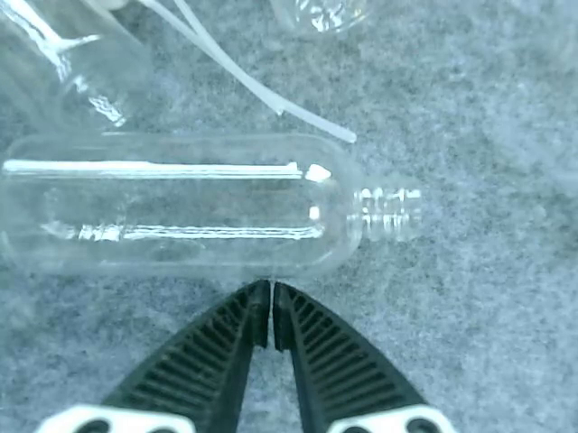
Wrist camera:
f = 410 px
[INFO] point <133, 311> distance from viewpoint: 135 mm
[INFO] direct distance point <475, 223>–point <331, 230>: 47 mm
[INFO] distance between point <133, 311> and point <477, 267>: 114 mm
[INFO] lens-to-point <477, 267> distance: 133 mm
[INFO] lens-to-point <475, 223> distance: 135 mm
